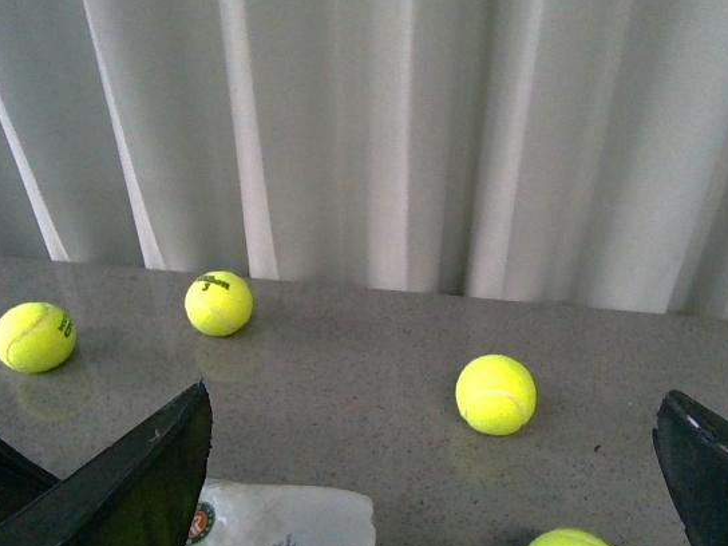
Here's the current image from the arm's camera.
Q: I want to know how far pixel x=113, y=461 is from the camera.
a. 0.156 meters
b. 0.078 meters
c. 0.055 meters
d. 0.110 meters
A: b
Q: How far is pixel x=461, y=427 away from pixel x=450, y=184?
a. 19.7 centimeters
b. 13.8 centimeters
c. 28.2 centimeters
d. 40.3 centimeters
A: c
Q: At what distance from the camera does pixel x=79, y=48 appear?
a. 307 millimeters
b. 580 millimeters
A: b
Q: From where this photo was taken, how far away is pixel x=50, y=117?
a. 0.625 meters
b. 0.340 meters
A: a
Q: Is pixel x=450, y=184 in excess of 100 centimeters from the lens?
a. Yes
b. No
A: b
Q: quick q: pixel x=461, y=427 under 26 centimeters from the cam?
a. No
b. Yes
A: a
